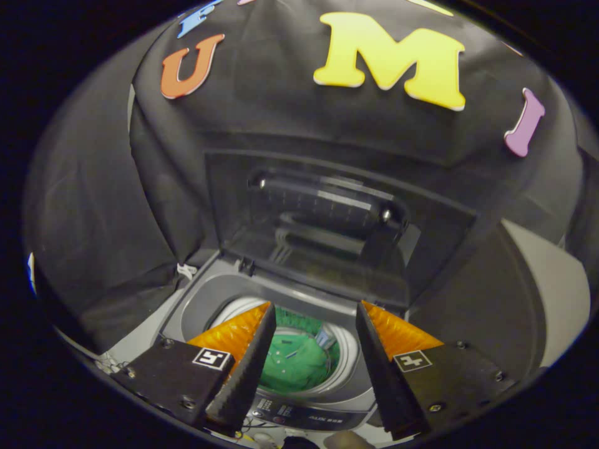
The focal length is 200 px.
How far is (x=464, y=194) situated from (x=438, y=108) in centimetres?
30.9

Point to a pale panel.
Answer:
[553, 294]

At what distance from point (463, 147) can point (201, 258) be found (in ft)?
4.26

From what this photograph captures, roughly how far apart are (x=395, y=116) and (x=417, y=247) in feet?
1.23

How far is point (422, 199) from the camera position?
7.18 inches

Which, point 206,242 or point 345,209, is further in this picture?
point 206,242

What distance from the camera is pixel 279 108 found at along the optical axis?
456 millimetres

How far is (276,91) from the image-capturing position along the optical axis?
16.64 inches

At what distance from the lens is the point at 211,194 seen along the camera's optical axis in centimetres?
29.0

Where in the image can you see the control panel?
(297, 413)

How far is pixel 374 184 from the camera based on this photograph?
19.6 centimetres

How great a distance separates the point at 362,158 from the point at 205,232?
85.0 cm

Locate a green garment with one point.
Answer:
[297, 364]

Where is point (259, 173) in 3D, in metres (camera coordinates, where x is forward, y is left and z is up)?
(0.235, 0.048, 0.071)

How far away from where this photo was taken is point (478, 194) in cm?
44.3

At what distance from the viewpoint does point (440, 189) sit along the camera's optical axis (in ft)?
1.58

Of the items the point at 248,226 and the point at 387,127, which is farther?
the point at 387,127

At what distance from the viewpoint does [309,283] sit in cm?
34.5

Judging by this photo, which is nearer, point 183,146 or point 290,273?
point 290,273

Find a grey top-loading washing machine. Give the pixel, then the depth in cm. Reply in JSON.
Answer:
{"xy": [198, 305], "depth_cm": 32.0}

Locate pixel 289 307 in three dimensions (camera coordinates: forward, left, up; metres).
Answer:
(0.368, 0.022, -0.185)
